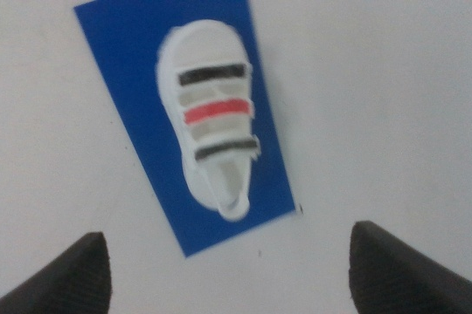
For alignment with the shoe @ x=211, y=122, how much vertical motion in the tool frame does the gripper need? Round it. Spell it out. up by one centimetre
How big is the sideways gap from the hand to the shoe @ x=211, y=122, and which way? Round it. Spell it out. left by one centimetre
Report the distance the shoe @ x=211, y=122 lies ahead of the fingertips along the gripper's heading. Round it. Spell it out. eleven centimetres
